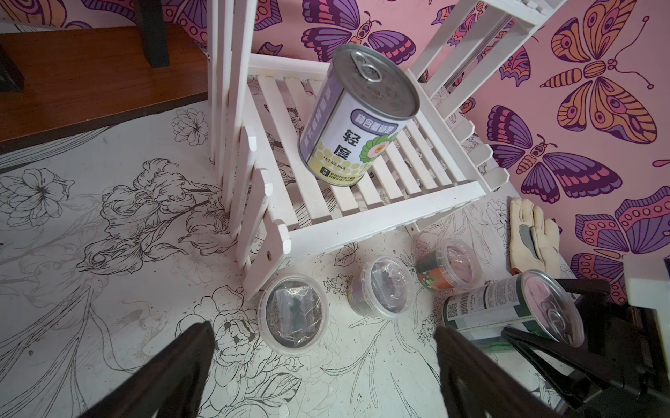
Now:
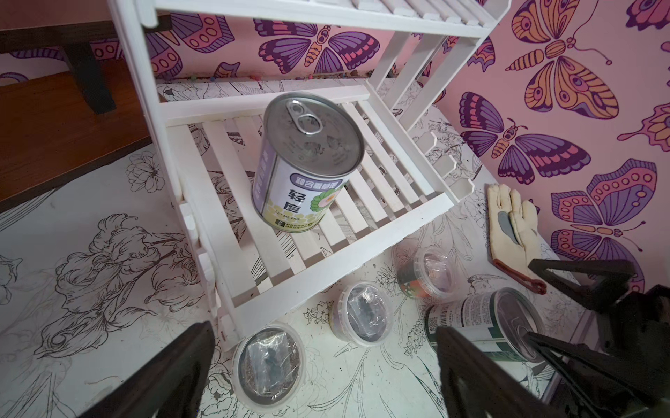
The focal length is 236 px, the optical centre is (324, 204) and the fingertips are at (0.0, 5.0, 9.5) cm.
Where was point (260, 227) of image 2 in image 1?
[304, 174]
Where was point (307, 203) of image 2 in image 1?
[359, 148]
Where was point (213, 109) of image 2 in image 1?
[269, 64]
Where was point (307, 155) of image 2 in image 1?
[369, 96]
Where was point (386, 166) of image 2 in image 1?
[422, 150]
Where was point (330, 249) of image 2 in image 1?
[366, 207]
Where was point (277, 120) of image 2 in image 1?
[343, 62]
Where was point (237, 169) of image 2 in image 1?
[286, 122]
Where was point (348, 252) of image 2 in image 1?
[384, 211]
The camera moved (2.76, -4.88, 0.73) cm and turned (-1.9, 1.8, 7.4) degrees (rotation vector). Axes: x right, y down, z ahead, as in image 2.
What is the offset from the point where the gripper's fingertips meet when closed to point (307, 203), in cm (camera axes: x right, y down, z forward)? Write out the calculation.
In image 1: (359, 148)
Lens distortion: small
Corrected for the turn = (359, 148) rotated by (1.9, -1.8, -7.4) degrees = (344, 136)
Shift in y = 136 - 203 = -67 px
Pixels from centre = 136 - 204 = -68 px
Depth = (focal length * move down - pixels from centre * move ahead) / shift = (236 * (-4.88) - (-68) * 0.73) / (-67) = (-1151.68 - (-49.64)) / (-67) = -1102.04 / (-67) = 16.4 cm
Right of the camera = (x - centre x) * depth / focal length = (307 - 324) * 16.4 / 236 = -1.2 cm
Down from the camera = (y - centre y) * depth / focal length = (203 - 204) * 16.4 / 236 = -0.1 cm
From the fingertips = (right, down, depth) - fingertips = (-1.2, -0.1, 16.4) - (0.0, 5.0, 9.5) = (-1.2, -5.1, 6.9) cm
Between the fingers? no
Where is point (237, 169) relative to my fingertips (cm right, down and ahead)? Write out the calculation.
In image 1: (286, 122)
Lens distortion: small
Corrected for the turn = (286, 122) rotated by (1.9, -1.8, -7.4) degrees = (267, 119)
Shift in y = 119 - 169 = -50 px
Pixels from centre = 119 - 204 = -85 px
Depth = (focal length * move down - pixels from centre * move ahead) / shift = (236 * (-4.88) - (-85) * 0.73) / (-50) = (-1151.68 - (-62.05)) / (-50) = -1089.63 / (-50) = 21.8 cm
Right of the camera ≈ -8.1 cm
Down from the camera ≈ -3.0 cm
From the fingertips = (right, down, depth) - fingertips = (-8.1, -3.0, 21.8) - (0.0, 5.0, 9.5) = (-8.1, -8.0, 12.3) cm
Between the fingers? no
